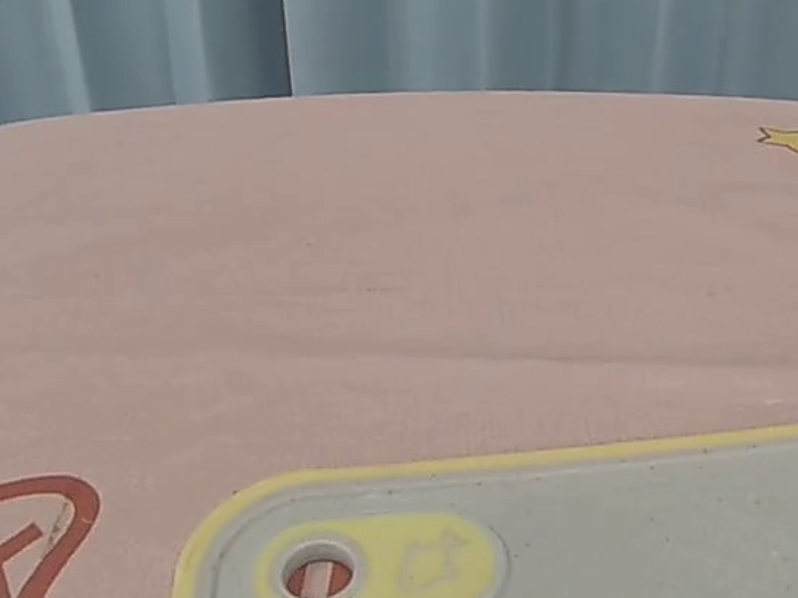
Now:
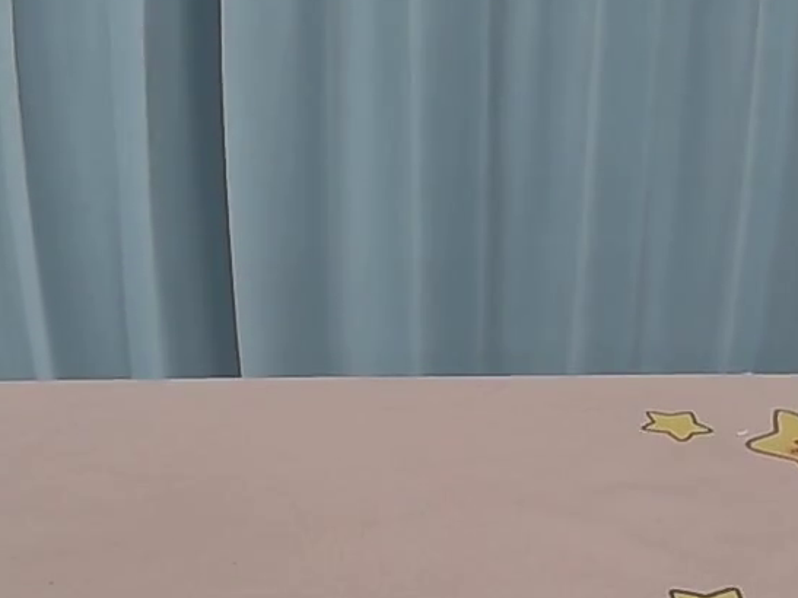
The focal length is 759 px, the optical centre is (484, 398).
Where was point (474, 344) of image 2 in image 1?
hidden
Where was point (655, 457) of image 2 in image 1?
[777, 163]
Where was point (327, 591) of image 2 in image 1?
[420, 265]
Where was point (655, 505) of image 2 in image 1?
[785, 203]
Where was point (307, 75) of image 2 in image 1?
out of view
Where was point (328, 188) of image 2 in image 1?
out of view
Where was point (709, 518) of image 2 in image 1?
out of view
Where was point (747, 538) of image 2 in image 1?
out of view
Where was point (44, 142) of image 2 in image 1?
out of view
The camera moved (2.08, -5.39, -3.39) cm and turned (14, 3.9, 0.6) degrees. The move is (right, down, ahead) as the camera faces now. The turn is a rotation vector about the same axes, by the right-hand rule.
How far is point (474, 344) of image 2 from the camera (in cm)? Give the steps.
Match in image 1: hidden, so can't triangulate
Depth by eye ≈ 100.2 cm
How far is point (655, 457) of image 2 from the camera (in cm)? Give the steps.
Match in image 1: (777, 163)
Lens distortion: too large to triangulate
Depth by eye ≈ 37.0 cm
